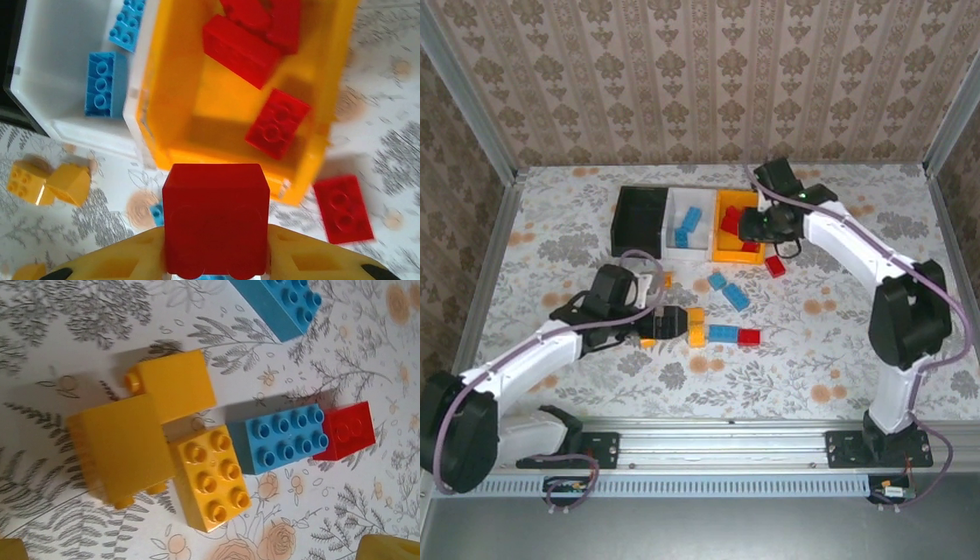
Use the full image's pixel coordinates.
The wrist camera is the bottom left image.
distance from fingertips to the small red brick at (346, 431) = 0.174 m.
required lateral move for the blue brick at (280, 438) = Right.
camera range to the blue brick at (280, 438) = 0.197 m.
